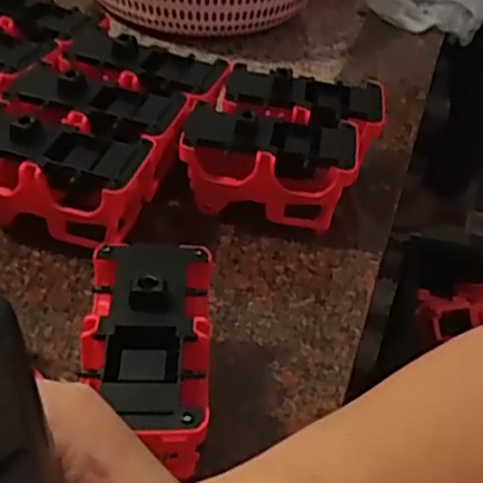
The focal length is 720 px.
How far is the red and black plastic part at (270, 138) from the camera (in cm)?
67.2
